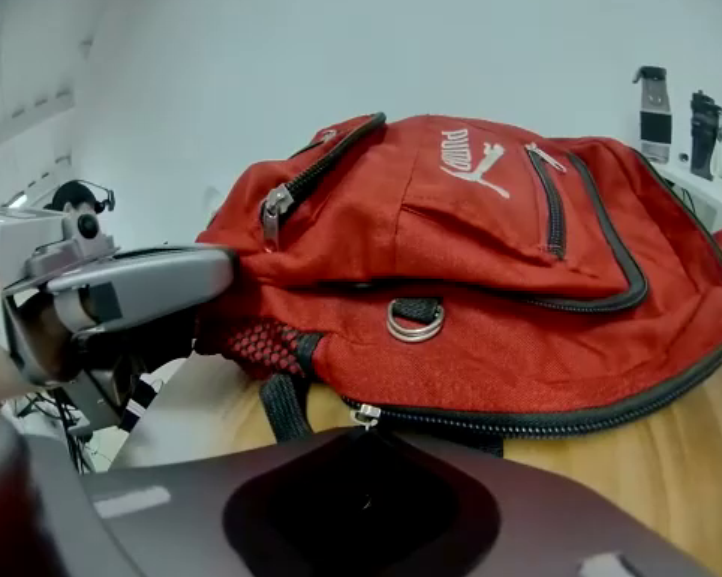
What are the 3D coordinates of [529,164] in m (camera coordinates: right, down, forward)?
(0.131, -0.104, 0.146)

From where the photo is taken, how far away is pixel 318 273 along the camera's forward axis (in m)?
0.132

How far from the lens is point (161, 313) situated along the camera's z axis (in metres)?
0.095

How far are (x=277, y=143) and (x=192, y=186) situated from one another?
2.144 feet

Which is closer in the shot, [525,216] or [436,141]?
[525,216]

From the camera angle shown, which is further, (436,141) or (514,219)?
(436,141)

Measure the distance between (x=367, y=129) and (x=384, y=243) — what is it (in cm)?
12.0

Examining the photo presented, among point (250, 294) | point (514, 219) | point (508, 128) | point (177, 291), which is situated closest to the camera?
point (177, 291)

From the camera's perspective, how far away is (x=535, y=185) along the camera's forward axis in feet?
0.434

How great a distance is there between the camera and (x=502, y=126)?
7.55 inches

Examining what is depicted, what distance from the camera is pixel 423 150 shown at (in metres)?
0.158

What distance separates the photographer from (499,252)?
113 millimetres

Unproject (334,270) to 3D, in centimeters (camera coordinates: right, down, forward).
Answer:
(-1.5, -1.1, 13.1)

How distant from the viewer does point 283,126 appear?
2.488 ft

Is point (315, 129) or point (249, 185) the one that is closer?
point (249, 185)

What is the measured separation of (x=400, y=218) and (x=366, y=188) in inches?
1.28

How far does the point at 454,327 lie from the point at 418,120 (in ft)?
0.667

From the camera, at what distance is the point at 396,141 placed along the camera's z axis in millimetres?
173

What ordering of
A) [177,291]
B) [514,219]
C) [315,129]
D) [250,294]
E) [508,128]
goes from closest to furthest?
[177,291], [514,219], [250,294], [508,128], [315,129]

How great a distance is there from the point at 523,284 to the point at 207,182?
4.514 ft

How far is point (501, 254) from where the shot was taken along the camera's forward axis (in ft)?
0.369

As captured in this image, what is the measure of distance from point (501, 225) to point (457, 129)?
0.122m

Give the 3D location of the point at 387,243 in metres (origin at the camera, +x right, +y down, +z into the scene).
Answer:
(0.013, -0.024, 0.118)
